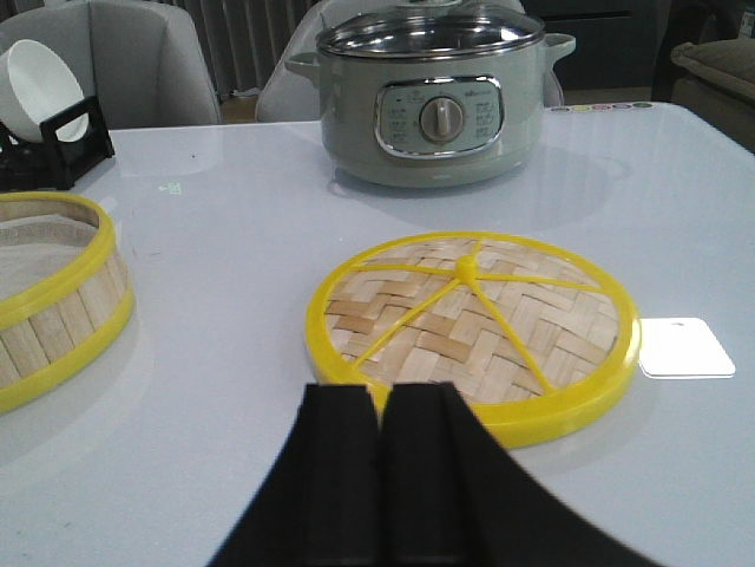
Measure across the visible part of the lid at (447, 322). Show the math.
True size ≈ 21.1 cm
Edge pixels: (321, 286), (631, 375)
Size in pixels = √((631 - 321)² + (375 - 286)²) = 323 px
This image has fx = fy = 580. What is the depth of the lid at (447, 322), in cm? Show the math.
Distance from the camera = focal length × true size / size in pixels = 580 × 21.1 / 323 = 37.9 cm
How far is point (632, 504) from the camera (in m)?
0.277
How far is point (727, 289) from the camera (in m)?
0.422
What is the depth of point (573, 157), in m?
0.663
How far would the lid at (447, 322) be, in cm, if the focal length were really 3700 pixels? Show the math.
Distance from the camera = focal length × true size / size in pixels = 3700 × 21.1 / 323 = 241.7 cm
